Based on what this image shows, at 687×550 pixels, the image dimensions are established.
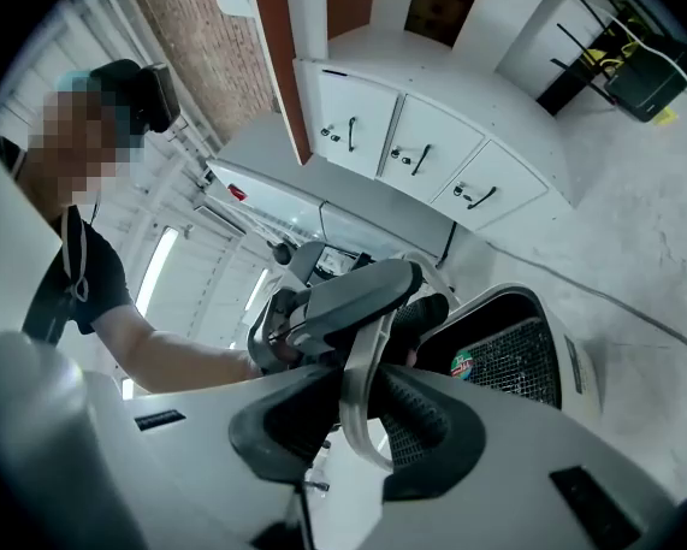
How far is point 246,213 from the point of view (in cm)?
147.0

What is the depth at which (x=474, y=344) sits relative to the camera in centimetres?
24.9

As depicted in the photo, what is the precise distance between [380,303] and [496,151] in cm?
42.1

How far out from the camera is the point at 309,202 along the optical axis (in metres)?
0.867

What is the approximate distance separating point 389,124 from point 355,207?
53.3 cm

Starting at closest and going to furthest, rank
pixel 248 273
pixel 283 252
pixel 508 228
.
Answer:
pixel 508 228 < pixel 283 252 < pixel 248 273

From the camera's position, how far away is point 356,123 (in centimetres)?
36.5

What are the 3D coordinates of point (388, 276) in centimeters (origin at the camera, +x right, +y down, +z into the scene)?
(2.7, 0.1, 10.6)

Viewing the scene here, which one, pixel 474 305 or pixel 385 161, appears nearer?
pixel 474 305

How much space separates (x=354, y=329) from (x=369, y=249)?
990mm

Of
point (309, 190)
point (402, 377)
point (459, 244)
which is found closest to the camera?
point (402, 377)

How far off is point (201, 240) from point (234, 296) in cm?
205.4

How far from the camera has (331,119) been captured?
15.11 inches

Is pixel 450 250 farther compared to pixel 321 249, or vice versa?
pixel 321 249

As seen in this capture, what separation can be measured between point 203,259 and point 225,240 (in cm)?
57.1

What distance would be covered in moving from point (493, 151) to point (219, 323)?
17.783 ft

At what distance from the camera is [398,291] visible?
0.099 meters

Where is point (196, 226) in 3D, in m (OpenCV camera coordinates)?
(-2.350, -0.757, 2.448)

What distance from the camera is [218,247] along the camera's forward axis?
10.366 feet

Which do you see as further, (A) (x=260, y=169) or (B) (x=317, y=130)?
(A) (x=260, y=169)

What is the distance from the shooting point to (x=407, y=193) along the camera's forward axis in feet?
1.794

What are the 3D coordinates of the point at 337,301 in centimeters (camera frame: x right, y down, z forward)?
(-0.4, 1.7, 11.4)

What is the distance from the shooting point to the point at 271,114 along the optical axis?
966 mm
